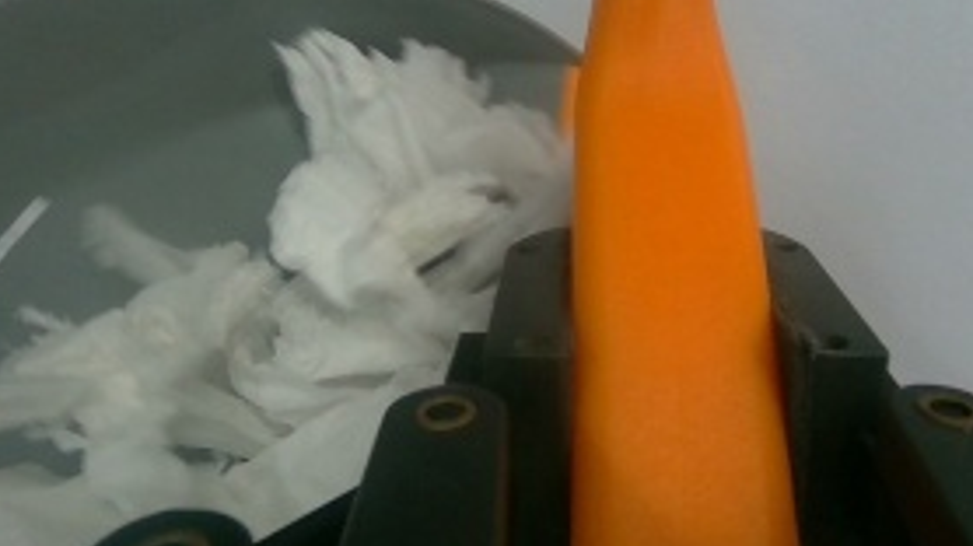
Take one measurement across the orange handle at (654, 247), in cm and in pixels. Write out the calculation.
Physical size ≈ 2.2 cm
Opposite edges: (574, 250), (759, 245)
Size in pixels = √((759 − 574)² + (250 − 245)²) = 185 px
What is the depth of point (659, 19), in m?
0.11
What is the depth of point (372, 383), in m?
0.15
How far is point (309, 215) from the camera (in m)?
0.17
